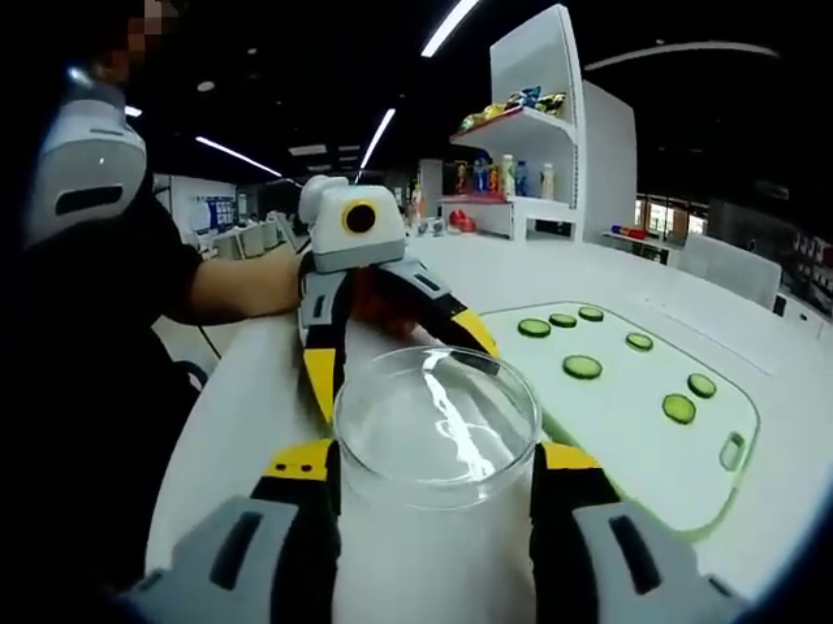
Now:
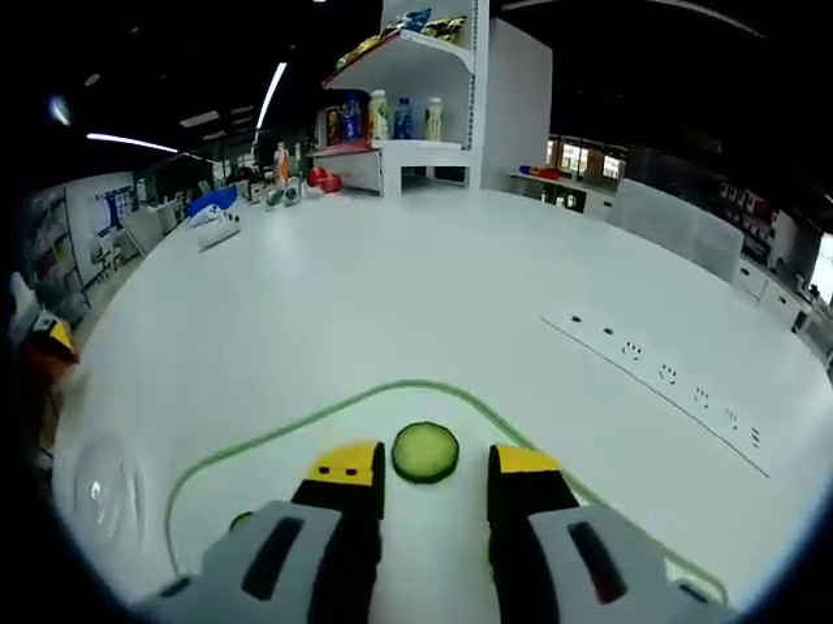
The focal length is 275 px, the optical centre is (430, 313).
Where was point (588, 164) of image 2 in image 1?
[674, 224]
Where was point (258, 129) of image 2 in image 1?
[362, 168]
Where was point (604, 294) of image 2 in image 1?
[663, 297]
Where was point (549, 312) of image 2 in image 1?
[632, 297]
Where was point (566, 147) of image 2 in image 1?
[653, 207]
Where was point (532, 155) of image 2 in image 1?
[622, 215]
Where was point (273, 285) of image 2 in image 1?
[476, 271]
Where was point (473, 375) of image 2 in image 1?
[600, 306]
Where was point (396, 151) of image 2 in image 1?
[523, 205]
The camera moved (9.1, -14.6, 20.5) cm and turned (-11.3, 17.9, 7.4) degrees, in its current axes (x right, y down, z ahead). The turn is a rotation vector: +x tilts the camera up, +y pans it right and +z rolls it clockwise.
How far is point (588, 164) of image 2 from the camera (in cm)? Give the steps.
Same point in image 1: (674, 224)
Lens distortion: too large to triangulate
Depth by eye: about 409.9 cm
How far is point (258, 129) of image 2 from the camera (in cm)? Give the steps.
Same point in image 1: (362, 168)
Lens distortion: too large to triangulate
Depth by eye: about 401.6 cm
